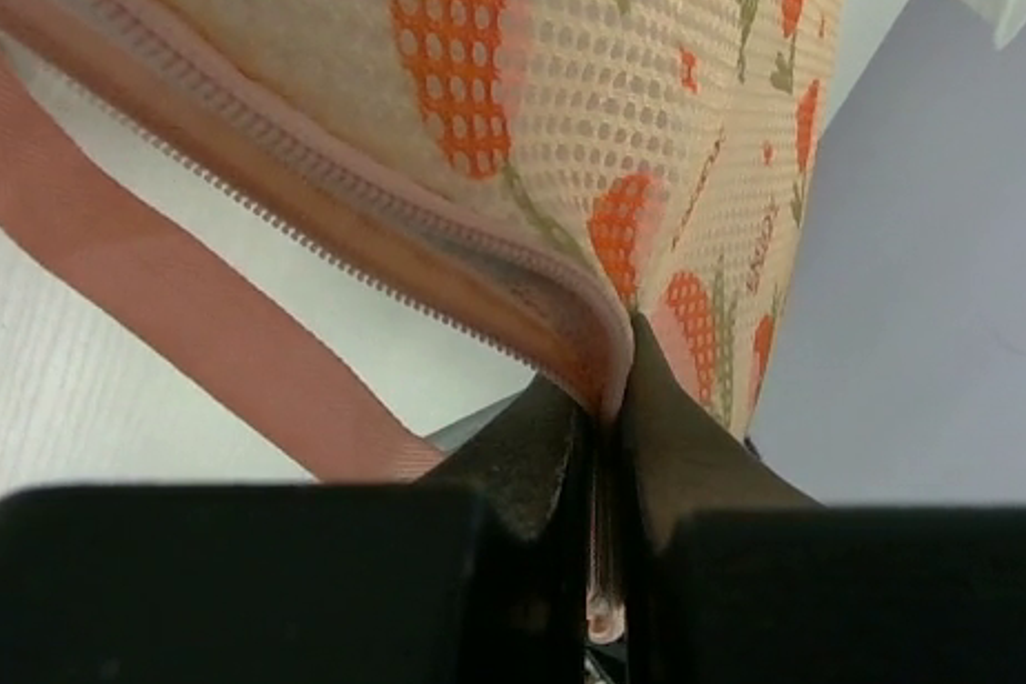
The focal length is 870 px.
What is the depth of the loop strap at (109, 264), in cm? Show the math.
Physical span: about 2.5 cm
Opposite edges: (81, 295), (159, 212)
Apparent span = sqrt((159 - 81)^2 + (295 - 212)^2) = 114 px
Distance from the camera = focal length * physical span / apparent span = 870 * 2.5 / 114 = 19.1 cm
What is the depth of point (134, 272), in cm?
19.6
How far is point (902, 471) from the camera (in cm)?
84.0
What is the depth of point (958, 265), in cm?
80.5
